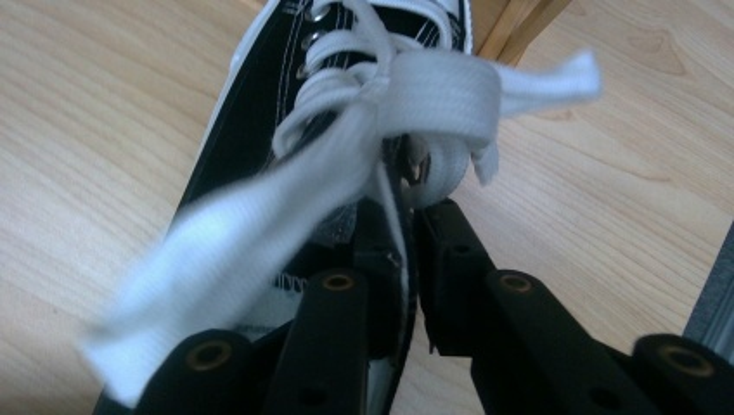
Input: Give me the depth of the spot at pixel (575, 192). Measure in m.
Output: 0.196 metres.
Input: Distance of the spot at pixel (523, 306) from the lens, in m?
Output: 0.066 metres.
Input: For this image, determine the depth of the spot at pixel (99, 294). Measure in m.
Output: 0.164 metres.
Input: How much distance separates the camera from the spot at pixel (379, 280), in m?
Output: 0.081 metres.
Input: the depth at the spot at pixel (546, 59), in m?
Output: 0.202 metres.
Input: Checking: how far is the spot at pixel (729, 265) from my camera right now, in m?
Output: 0.226 metres.
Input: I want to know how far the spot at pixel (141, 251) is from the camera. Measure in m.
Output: 0.168 metres.
